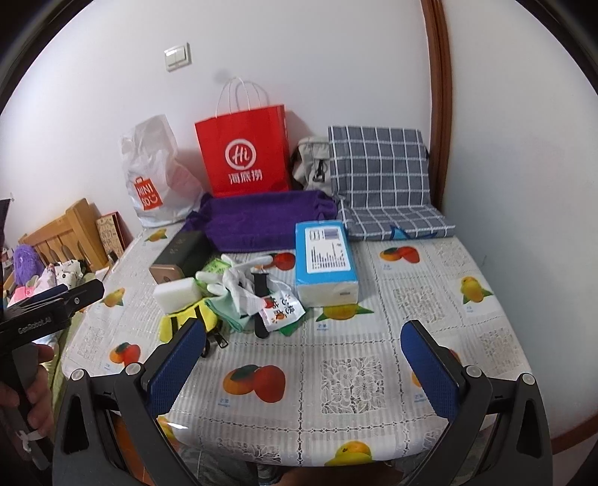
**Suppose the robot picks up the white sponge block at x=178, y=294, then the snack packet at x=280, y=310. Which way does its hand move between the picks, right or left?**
right

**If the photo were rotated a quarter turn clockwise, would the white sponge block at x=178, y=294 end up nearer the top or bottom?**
top

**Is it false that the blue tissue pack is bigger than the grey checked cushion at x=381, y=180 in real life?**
yes

